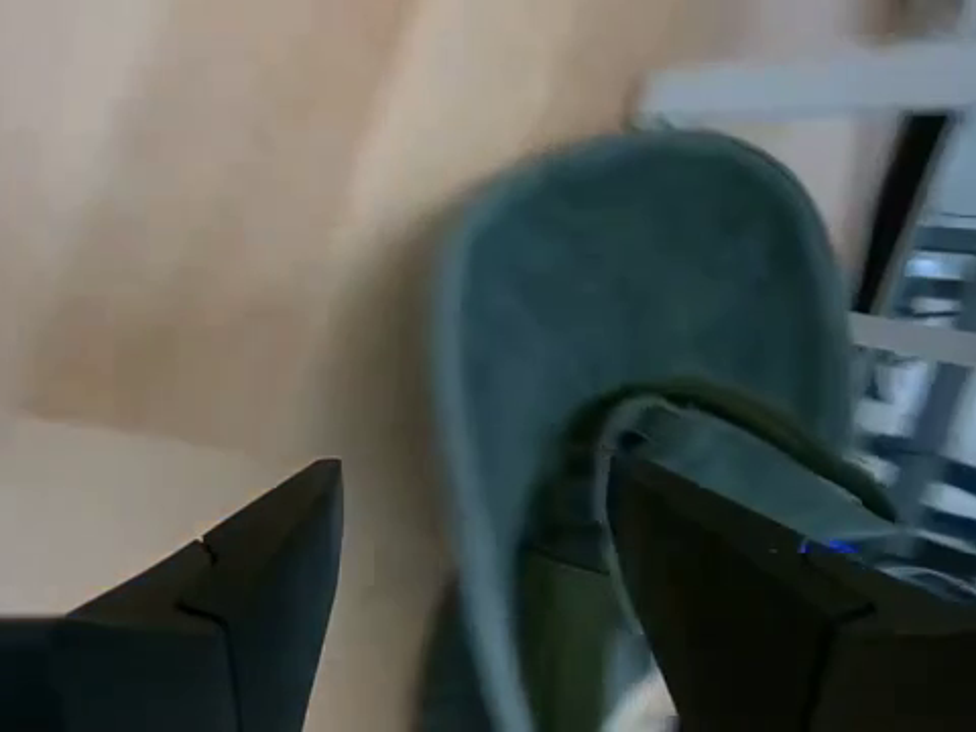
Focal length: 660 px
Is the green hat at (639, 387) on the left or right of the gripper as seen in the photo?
right
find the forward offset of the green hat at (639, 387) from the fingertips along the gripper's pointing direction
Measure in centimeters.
10.2
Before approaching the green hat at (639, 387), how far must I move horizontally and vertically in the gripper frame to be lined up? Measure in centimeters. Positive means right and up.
(6.4, -2.4)
